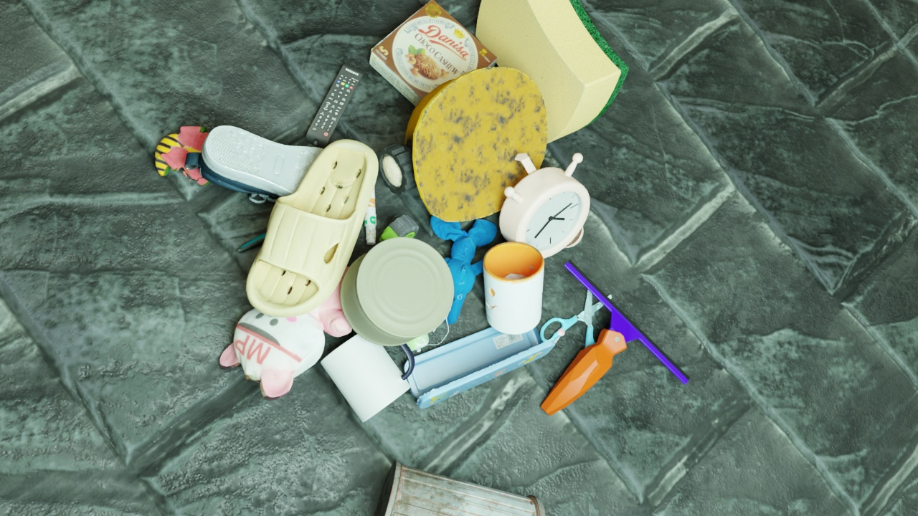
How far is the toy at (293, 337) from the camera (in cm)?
86.7
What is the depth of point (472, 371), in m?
0.88
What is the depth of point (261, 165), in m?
0.87
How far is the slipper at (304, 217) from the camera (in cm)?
83.0
